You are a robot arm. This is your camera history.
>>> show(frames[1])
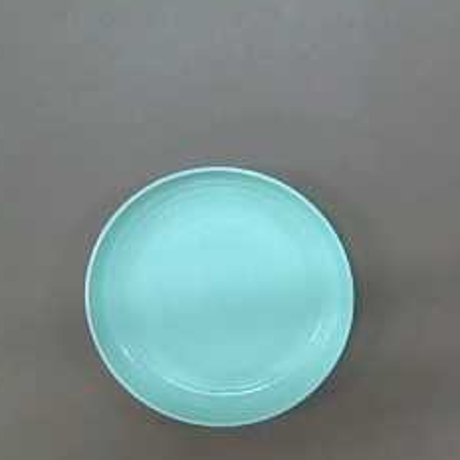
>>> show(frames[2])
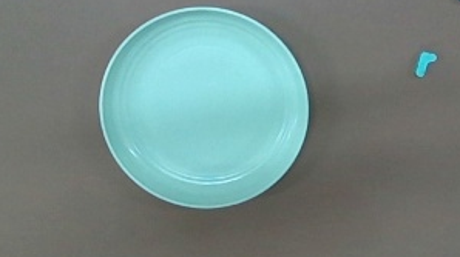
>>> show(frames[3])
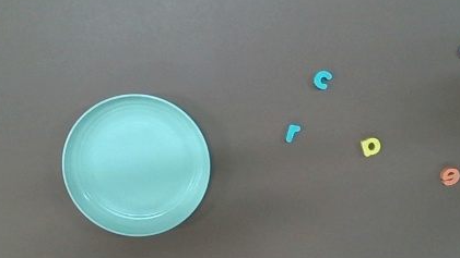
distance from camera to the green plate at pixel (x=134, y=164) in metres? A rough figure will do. 0.59
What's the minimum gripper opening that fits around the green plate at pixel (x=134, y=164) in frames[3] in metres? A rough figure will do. 0.20
